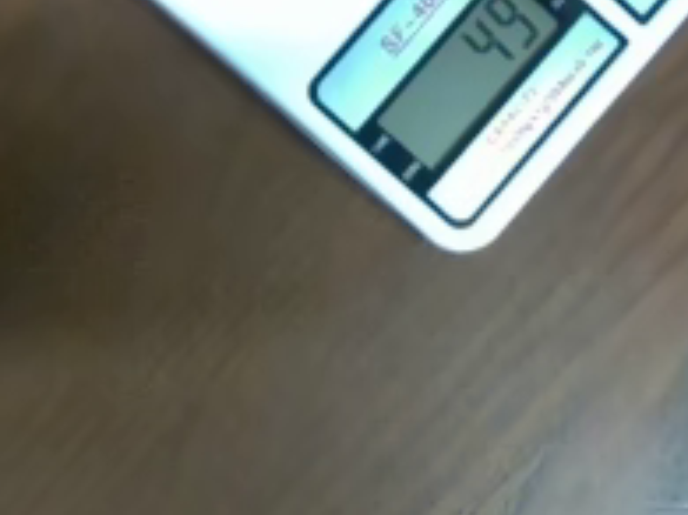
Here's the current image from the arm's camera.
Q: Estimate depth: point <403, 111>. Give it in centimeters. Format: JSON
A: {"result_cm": 30.1}
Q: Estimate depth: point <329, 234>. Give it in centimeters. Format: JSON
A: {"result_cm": 31.6}
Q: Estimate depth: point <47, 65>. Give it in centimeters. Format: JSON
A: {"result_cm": 32.5}
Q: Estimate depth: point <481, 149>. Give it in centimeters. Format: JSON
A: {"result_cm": 30.2}
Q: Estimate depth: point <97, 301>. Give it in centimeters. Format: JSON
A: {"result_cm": 31.6}
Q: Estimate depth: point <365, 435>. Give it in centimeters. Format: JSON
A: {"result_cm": 30.9}
